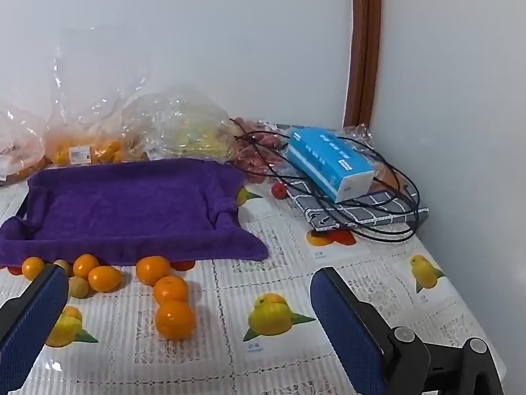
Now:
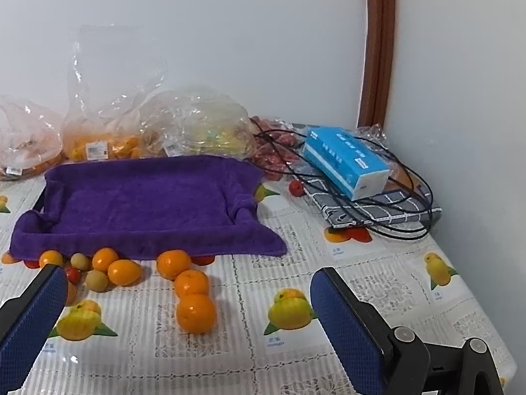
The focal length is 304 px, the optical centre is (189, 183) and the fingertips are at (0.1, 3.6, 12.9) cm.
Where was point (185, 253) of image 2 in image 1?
[164, 259]
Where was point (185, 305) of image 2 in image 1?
[164, 312]
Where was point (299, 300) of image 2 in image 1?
[280, 305]
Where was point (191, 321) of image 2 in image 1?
[170, 327]
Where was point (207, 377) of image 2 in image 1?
[186, 383]
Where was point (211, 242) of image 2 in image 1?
[192, 247]
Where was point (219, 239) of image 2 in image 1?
[199, 244]
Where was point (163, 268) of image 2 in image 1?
[142, 274]
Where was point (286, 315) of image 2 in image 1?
[266, 321]
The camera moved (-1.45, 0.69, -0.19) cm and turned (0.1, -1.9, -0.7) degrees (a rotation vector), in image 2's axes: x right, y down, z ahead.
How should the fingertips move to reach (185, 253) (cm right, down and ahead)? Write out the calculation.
Same point in image 1: (164, 259)
Lens distortion: small
Without the rotation = (164, 259) rotated by (-0.1, 1.9, 0.7) degrees = (173, 259)
Shift in x = 173 - 185 = -12 px
Pixels from centre = 173 - 189 = -16 px
Depth = (focal length * move right - pixels from centre * move ahead) / shift = (304 * (-1.45) - (-16) * (-0.19)) / (-12) = (-440.8 - 3.04) / (-12) = -443.84 / (-12) = 37.0 cm
Right of the camera: about -0.5 cm
Down from the camera: about 8.7 cm
From the fingertips = (right, down, depth) - fingertips = (-0.5, 8.7, 37.0) - (0.1, 3.6, 12.9) = (-0.6, 5.1, 24.1) cm
Between the fingers? no
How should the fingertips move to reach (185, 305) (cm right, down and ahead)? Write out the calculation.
Same point in image 1: (164, 312)
Lens distortion: too large to triangulate
Depth: about 29.4 cm
Right of the camera: about -0.4 cm
Down from the camera: about 12.5 cm
From the fingertips = (right, down, depth) - fingertips = (-0.4, 12.5, 29.4) - (0.1, 3.6, 12.9) = (-0.5, 8.9, 16.5) cm
Between the fingers? no
